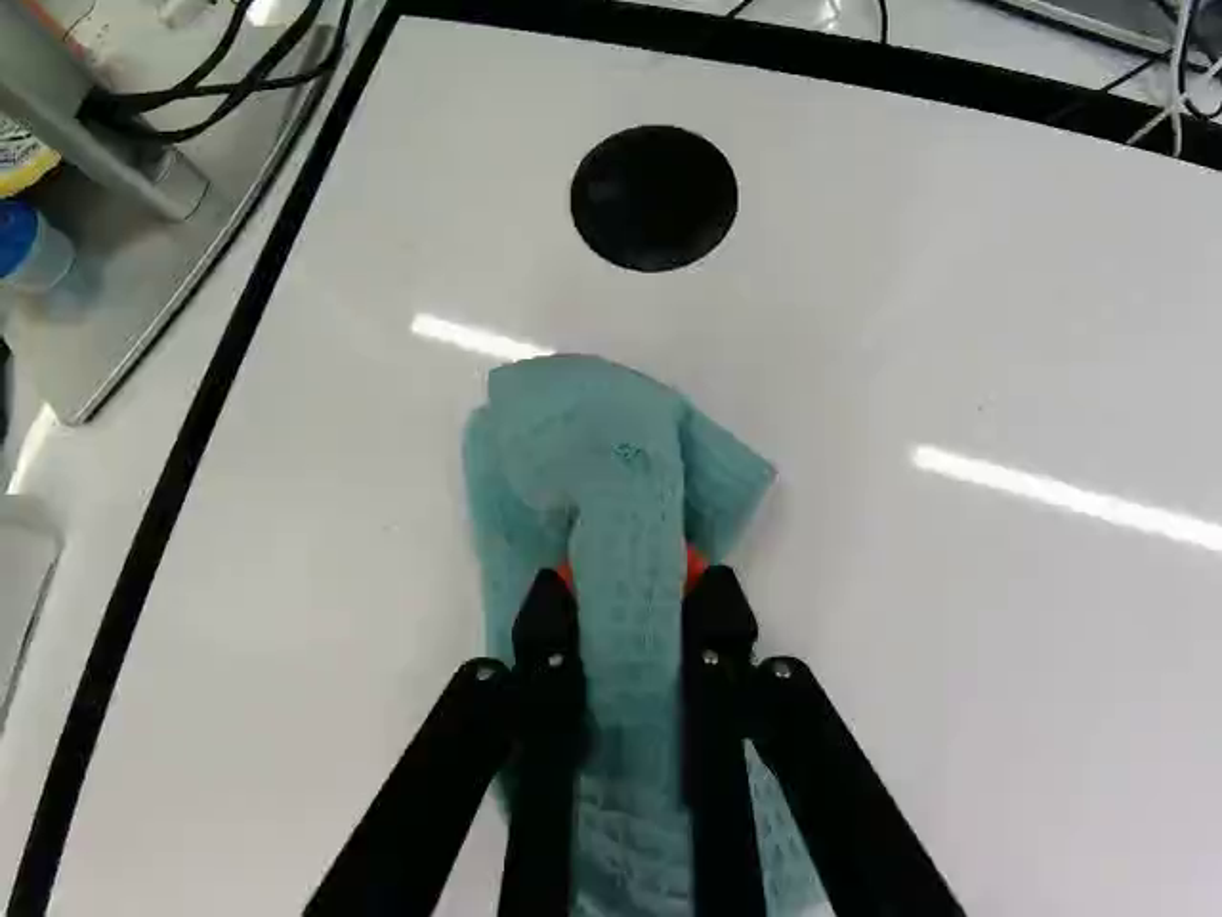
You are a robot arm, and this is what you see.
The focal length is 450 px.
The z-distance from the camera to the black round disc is 24.2 cm.
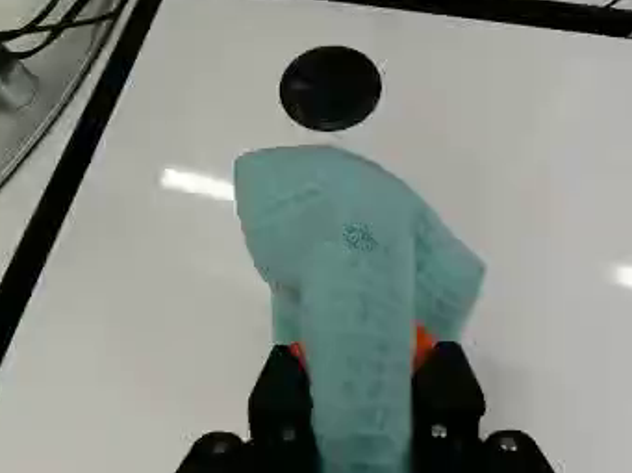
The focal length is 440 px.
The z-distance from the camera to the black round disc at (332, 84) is 38.7 cm.
